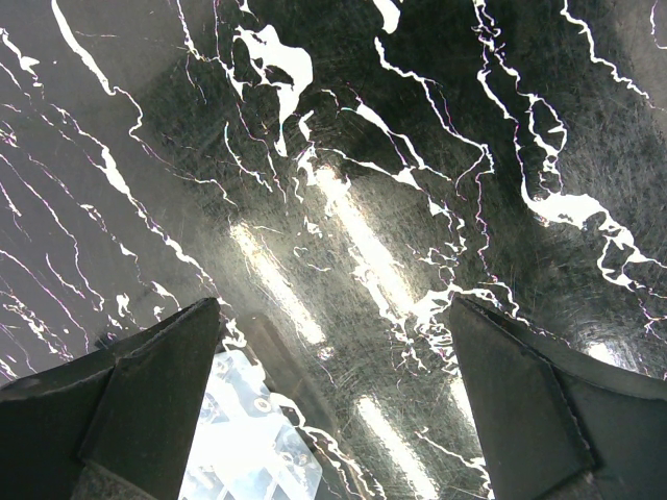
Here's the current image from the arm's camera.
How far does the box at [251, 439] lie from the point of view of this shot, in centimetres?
32.1 centimetres
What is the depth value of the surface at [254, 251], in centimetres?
23.4 centimetres
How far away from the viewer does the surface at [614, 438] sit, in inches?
2.4 inches
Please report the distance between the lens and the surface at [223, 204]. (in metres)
0.225 metres
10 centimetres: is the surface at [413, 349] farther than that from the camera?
yes
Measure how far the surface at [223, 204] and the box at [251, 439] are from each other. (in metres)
0.198 metres
